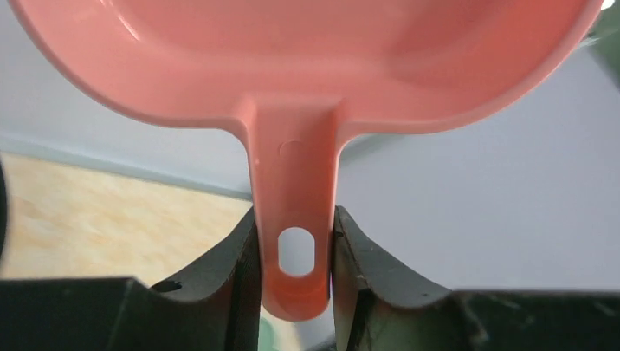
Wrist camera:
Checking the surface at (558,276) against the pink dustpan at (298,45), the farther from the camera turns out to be the surface at (558,276).
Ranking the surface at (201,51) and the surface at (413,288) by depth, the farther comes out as the surface at (201,51).
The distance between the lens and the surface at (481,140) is 0.93 m.
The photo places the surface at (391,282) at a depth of 0.08 m.
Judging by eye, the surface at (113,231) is 0.58 m from the camera.
